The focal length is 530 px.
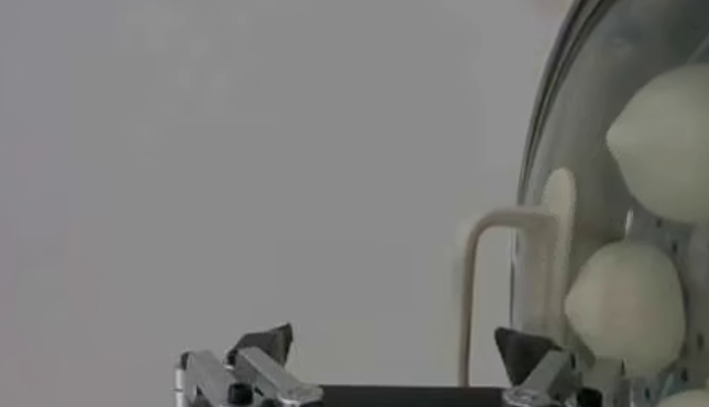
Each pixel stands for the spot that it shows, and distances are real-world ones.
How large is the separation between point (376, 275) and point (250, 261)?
120 millimetres

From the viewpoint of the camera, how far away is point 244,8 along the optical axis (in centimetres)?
52.1

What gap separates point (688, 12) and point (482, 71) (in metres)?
0.29

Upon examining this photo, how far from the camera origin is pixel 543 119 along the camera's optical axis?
302 millimetres

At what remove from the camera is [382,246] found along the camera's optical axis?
507 millimetres

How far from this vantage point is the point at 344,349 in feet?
1.64

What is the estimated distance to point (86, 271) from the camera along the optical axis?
506mm

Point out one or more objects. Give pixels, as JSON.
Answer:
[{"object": "handle", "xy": [469, 282]}]

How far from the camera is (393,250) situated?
50.7 cm

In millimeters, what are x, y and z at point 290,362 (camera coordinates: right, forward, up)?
(-59, 500, -150)

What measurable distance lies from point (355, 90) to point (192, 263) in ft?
0.74

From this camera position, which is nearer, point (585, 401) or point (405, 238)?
point (585, 401)

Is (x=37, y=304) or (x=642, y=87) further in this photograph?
(x=37, y=304)

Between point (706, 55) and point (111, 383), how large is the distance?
0.53m

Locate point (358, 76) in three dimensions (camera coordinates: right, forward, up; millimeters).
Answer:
(5, 515, 123)

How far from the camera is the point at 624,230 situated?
30.9 cm

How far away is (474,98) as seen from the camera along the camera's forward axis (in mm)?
513
